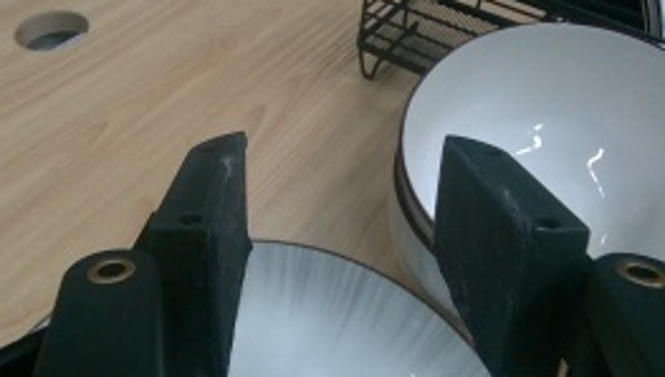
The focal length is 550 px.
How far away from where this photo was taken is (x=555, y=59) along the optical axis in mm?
223

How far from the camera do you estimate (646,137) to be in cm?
21.3

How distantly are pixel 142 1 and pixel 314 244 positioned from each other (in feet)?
0.816

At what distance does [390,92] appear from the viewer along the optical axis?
348mm

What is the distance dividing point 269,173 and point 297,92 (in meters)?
0.070

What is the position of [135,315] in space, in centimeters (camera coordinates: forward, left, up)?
(5.2, 1.9, -1.2)

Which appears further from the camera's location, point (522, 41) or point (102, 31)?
point (102, 31)

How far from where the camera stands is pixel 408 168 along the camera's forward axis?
0.642 feet

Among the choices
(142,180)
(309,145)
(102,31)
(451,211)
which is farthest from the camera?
(102,31)

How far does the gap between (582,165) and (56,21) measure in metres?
0.351

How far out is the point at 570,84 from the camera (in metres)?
0.223

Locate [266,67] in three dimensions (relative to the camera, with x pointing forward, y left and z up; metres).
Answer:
(0.354, 0.044, 0.080)

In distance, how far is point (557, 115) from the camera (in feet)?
0.740

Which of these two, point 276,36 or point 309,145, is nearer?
point 309,145

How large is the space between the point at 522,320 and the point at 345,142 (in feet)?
0.827

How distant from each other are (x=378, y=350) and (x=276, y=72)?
0.665ft

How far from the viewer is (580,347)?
64 mm

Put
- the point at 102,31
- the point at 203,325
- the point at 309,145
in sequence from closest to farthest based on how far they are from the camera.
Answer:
1. the point at 203,325
2. the point at 309,145
3. the point at 102,31

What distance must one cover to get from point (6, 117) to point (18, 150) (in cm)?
3.1

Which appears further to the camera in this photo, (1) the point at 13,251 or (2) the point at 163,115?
(2) the point at 163,115

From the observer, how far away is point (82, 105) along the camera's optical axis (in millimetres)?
317

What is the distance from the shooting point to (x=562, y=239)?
63mm

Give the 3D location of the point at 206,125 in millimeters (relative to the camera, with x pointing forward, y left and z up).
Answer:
(314, 74, 37)
